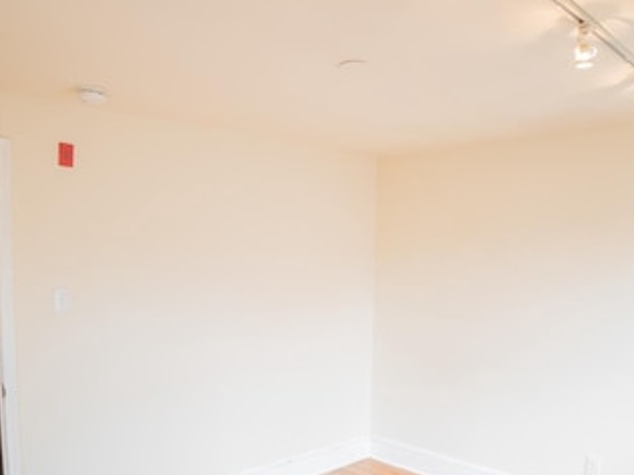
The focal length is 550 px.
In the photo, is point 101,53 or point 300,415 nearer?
point 101,53

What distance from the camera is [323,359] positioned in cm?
416

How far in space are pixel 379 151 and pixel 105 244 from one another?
2134 millimetres

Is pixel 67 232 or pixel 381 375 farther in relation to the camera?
pixel 381 375

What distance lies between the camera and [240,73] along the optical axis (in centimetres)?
250

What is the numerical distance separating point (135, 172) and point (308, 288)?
146 centimetres

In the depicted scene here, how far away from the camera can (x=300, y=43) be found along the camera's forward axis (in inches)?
84.7

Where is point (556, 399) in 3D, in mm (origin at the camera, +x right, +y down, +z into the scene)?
(1513, 1025, 3329)

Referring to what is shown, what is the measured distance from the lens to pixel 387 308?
14.4ft

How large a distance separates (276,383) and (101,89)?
2.15m

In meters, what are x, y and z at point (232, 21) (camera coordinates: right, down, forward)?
(-0.28, -0.70, 1.98)

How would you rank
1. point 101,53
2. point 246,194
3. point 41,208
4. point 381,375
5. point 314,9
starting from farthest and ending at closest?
point 381,375 → point 246,194 → point 41,208 → point 101,53 → point 314,9

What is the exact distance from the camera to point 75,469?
2.95 metres

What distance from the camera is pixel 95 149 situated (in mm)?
3120

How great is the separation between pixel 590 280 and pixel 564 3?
1.98 metres

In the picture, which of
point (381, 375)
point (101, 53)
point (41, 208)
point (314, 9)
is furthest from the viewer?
point (381, 375)

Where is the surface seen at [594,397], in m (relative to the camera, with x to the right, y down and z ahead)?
(1.67, 0.97, 3.17)

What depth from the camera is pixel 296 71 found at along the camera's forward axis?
2.46m

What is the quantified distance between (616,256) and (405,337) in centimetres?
165

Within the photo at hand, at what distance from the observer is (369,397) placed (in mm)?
4469

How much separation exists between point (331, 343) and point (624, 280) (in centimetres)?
207

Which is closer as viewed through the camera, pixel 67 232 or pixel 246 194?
pixel 67 232

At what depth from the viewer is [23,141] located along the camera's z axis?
9.54 feet
